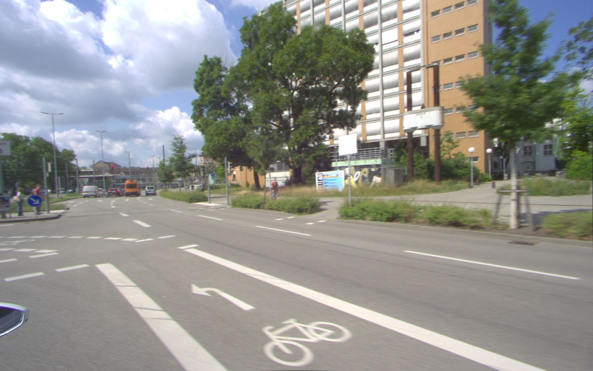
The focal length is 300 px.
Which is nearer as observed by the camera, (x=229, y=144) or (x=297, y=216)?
(x=297, y=216)

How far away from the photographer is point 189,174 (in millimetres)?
32993

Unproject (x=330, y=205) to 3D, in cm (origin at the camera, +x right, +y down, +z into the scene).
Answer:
(197, 82, 1798)

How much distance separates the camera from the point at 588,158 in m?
32.3

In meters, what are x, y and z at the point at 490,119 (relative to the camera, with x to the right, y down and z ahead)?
(5.13, -1.84, 8.05)

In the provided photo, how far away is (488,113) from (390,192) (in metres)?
13.9

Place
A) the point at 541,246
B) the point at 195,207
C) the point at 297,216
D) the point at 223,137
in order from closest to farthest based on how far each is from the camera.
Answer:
the point at 541,246
the point at 297,216
the point at 195,207
the point at 223,137

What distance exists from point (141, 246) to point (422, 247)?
706 cm

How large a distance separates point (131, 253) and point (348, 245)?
16.9 feet

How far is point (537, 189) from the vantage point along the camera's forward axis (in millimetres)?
16278

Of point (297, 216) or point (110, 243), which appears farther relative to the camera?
point (297, 216)

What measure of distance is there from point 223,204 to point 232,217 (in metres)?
9.95

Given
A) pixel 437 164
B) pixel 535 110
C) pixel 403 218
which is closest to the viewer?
pixel 535 110

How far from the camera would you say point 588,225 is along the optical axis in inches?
281

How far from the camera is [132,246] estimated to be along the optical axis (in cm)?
793

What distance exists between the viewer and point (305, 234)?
9.44 m

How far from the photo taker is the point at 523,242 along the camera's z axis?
7.55m

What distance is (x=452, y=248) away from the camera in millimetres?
6967

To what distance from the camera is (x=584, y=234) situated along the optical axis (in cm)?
700

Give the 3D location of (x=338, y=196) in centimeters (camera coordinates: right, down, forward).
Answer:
(309, 39, 2275)

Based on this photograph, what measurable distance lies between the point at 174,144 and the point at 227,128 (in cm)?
638

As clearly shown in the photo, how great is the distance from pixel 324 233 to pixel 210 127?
92.2ft

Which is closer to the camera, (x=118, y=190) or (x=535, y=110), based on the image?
(x=535, y=110)
